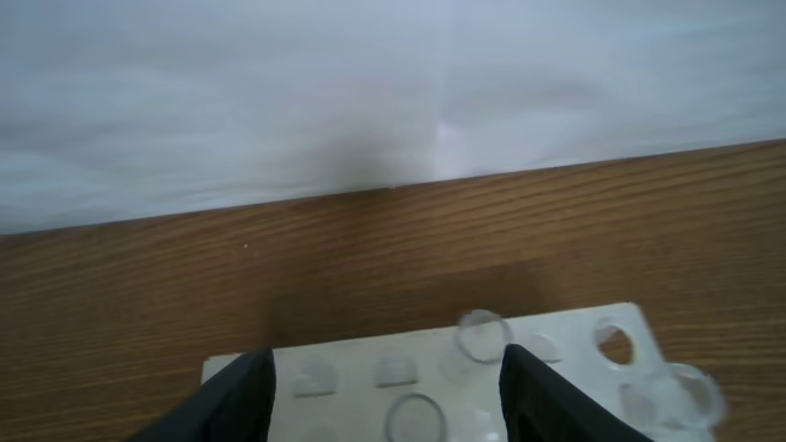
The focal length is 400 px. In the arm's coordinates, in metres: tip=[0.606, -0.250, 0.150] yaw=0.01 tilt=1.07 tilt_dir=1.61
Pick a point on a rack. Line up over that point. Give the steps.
Rack: pixel (430, 373)
Where the gripper would land: (395, 415)
Error right in the image ≈ 0.014 m
Error up in the image ≈ 0.016 m
Image right, in the arm's axes = (cos(yaw), sin(yaw)) = (cos(0.01), sin(0.01)) = (1.000, 0.010)
Image up, in the arm's axes = (-sin(yaw), cos(yaw)) = (-0.010, 1.000)
Move = error right × image right + error up × image up = 0.014 × (1.000, 0.010) + 0.016 × (-0.010, 1.000) = (0.014, 0.016) m
Goal = tip + move = (0.606, -0.250) + (0.014, 0.016) = (0.620, -0.234) m
Distance to move = √(0.014² + 0.016²) = 0.021 m
Lined up already (within 0.02 m)? 0.021 ≥ 0.02, so no
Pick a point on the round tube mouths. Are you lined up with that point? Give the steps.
Round tube mouths: pixel (482, 334)
Where the gripper would land: (395, 415)
Error right in the image ≈ 0.035 m
Error up in the image ≈ 0.031 m
Image right, in the arm's axes = (cos(yaw), sin(yaw)) = (cos(0.01), sin(0.01)) = (1.000, 0.010)
Image up, in the arm's axes = (-sin(yaw), cos(yaw)) = (-0.010, 1.000)
Move = error right × image right + error up × image up = 0.035 × (1.000, 0.010) + 0.031 × (-0.010, 1.000) = (0.035, 0.031) m
Goal = tip + move = (0.606, -0.250) + (0.035, 0.031) = (0.641, -0.219) m
Distance to move = √(0.035² + 0.031²) = 0.047 m
Lined up (within 0.02 m)? 0.047 ≥ 0.02, so no
